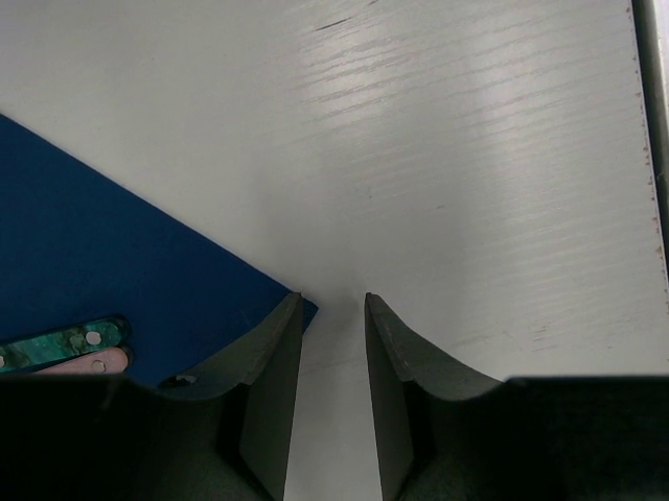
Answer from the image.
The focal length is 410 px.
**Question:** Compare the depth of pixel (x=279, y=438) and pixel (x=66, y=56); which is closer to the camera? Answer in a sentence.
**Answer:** Pixel (x=279, y=438) is closer to the camera.

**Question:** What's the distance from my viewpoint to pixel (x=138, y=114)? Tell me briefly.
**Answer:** Somewhere near 143 mm.

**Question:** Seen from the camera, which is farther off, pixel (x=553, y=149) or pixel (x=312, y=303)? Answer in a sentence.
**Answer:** Pixel (x=312, y=303) is further away.

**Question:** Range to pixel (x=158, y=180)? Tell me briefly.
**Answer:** Roughly 149 mm from the viewpoint.

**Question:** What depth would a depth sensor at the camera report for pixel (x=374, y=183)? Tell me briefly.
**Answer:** 143 mm, roughly.

